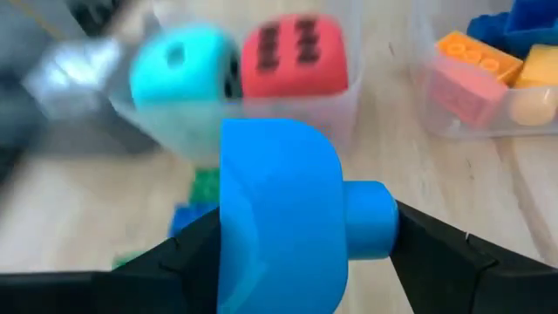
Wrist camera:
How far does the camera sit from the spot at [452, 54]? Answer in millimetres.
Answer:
241 mm
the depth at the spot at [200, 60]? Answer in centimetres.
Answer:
22.0 cm
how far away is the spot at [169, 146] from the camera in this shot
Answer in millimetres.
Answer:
259 mm
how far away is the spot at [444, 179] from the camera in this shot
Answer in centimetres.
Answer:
21.6 cm
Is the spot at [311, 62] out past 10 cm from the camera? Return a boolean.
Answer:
True
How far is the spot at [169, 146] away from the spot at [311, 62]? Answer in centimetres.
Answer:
15.0 cm
